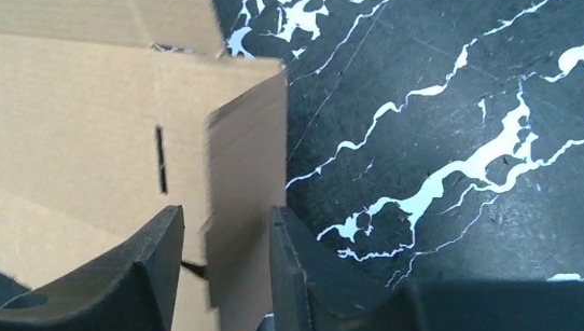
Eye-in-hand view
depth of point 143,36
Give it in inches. 6.5 in
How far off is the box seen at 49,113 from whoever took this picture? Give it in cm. 20.1 cm
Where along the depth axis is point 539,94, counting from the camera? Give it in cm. 18.9 cm
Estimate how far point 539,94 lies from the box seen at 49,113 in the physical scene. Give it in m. 0.206 m
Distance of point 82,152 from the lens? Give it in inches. 7.8 in
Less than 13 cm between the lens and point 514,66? No
